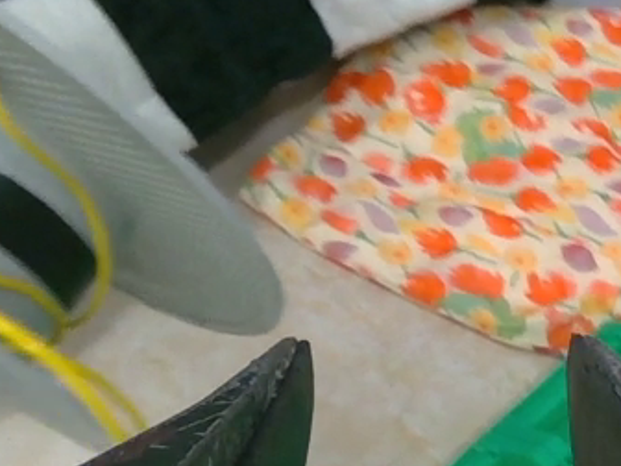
Looking at this photo, what's the depth of the surface at (584, 311)? (Unit: centimeters) Roughly is fine. Number only.
55

Can you tell how far the surface at (529, 333) is from the camera? (Unit: centimeters) Roughly is fine. Number only.
55

Do you think the surface at (418, 330) or the spool at pixel (121, 208) is closer to the camera?
spool at pixel (121, 208)

Depth estimate for the surface at (226, 135), please. (Unit: centimeters) Roughly is fine. Number only.
71

What distance is the surface at (294, 389) from the camera at? (Unit: centimeters) Roughly is fine. Number only.
13

The surface at (618, 145) from the spool at pixel (121, 208), distance? (Unit: centimeters) Roughly is fine. Number only.
52

Which of the two, the surface at (618, 145) or the surface at (80, 285), is further from the camera?
surface at (618, 145)

